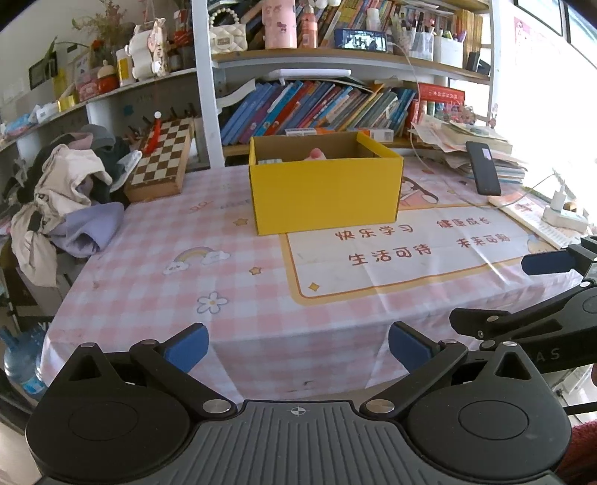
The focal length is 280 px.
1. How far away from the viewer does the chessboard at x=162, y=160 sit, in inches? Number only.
23.8
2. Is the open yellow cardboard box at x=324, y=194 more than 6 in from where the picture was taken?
Yep
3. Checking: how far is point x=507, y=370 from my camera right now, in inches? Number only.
2.8
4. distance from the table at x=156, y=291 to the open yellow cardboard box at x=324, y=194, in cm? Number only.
28.0
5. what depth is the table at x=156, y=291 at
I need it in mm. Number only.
342
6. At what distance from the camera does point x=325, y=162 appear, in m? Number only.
0.381
